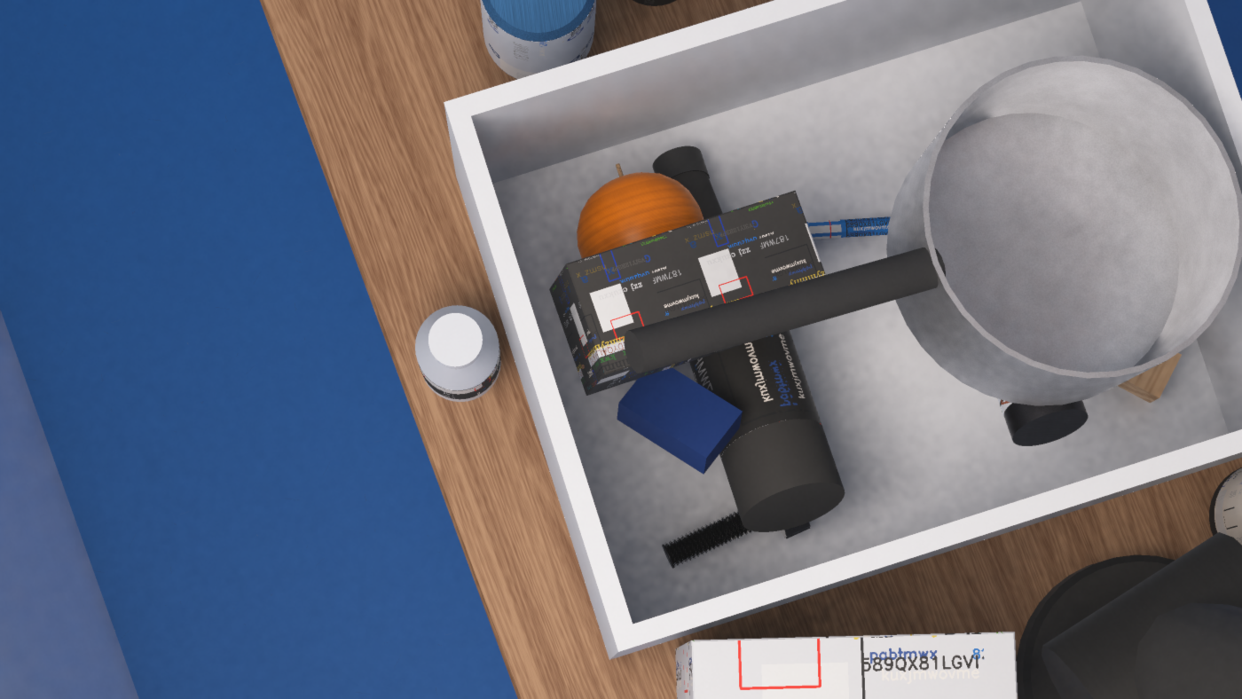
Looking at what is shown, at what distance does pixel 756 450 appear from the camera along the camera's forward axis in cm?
169.5

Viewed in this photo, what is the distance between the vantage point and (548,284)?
1.81m

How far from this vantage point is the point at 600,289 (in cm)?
162.3

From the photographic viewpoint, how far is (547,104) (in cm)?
163.3

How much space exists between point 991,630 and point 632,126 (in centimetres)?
36.2

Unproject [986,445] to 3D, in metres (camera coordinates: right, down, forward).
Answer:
(0.216, 0.057, 1.804)

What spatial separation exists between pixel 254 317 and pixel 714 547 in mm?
992

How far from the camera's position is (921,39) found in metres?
1.79

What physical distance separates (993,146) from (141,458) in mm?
1189

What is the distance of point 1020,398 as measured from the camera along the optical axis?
162.8 centimetres

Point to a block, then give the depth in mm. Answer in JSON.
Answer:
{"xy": [679, 417], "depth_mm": 1683}

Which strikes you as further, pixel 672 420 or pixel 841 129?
pixel 841 129

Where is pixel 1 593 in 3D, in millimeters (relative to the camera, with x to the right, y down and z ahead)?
(-427, 169, 2112)

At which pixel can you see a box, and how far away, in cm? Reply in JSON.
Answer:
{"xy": [678, 280], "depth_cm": 163.0}

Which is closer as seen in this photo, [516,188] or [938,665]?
[938,665]

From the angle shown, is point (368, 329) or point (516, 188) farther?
point (368, 329)

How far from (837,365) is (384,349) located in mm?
931

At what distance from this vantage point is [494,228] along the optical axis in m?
1.59

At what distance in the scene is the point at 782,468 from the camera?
1686mm
